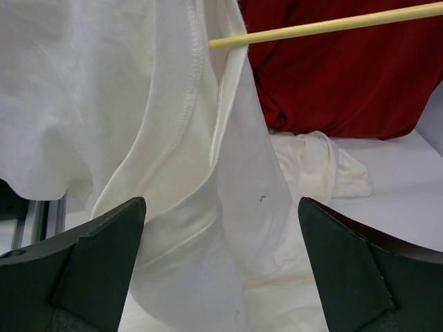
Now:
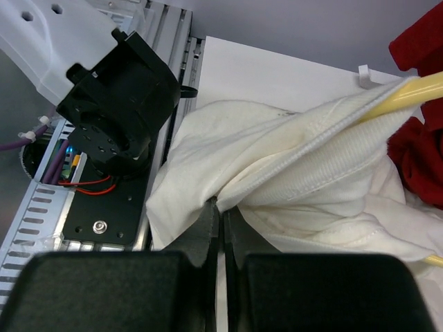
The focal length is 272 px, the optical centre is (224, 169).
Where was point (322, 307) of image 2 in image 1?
on the gripper
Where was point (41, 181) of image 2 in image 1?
out of view
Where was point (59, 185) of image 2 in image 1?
out of view
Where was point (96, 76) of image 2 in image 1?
moved
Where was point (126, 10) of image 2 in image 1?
out of view
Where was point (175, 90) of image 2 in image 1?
moved
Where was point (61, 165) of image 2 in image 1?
out of view
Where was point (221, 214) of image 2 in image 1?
on the gripper
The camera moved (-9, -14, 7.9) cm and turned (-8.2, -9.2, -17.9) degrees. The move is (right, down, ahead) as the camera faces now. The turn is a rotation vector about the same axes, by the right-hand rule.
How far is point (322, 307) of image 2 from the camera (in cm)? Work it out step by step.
Same point in image 1: it moves with the camera, so can't triangulate
Depth: about 3.0 cm
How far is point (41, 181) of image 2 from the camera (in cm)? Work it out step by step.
Same point in image 1: out of view, so can't triangulate
Depth: about 28.9 cm
